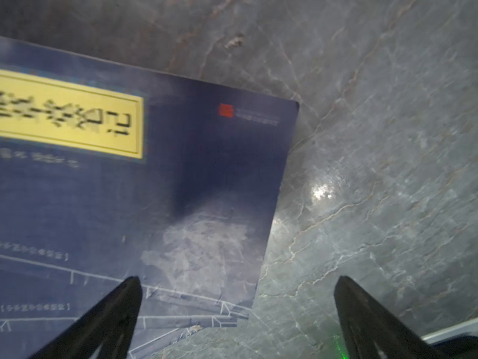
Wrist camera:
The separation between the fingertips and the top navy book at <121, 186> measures 0.08 meters.
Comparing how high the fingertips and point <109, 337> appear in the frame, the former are higher.
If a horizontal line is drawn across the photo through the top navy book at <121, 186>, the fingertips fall below it.
